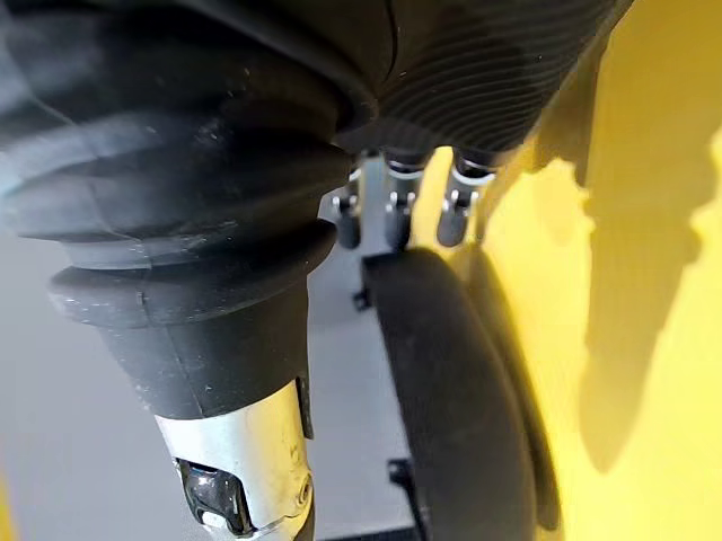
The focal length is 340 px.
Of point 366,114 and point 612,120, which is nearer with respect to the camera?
point 366,114

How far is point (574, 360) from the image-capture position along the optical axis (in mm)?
149

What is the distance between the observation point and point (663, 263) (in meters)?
0.108

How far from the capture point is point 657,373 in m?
0.115

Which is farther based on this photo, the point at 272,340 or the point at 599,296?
the point at 599,296

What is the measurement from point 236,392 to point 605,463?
15.6 cm

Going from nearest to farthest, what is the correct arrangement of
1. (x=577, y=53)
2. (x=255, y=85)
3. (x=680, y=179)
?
1. (x=255, y=85)
2. (x=577, y=53)
3. (x=680, y=179)

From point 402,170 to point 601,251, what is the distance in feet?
0.272

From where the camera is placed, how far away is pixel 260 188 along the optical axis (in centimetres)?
5.2

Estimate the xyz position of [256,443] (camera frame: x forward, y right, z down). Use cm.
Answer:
(8.3, -2.3, 3.9)

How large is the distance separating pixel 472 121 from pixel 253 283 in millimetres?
67

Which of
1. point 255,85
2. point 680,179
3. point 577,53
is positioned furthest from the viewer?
point 680,179

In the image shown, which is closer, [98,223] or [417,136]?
[98,223]

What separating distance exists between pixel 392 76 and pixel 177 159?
1.76 inches

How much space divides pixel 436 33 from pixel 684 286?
4.18 inches

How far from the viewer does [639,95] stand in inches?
4.20

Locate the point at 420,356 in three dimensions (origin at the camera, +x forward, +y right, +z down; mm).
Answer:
(158, 31, 34)

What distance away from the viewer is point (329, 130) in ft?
0.204

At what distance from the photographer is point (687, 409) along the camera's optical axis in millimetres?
107

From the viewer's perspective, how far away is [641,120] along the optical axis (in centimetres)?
10.7

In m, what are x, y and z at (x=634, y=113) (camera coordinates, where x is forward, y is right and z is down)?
(0.109, 0.091, -0.055)

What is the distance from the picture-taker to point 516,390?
0.629 feet

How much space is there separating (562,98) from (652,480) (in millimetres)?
148
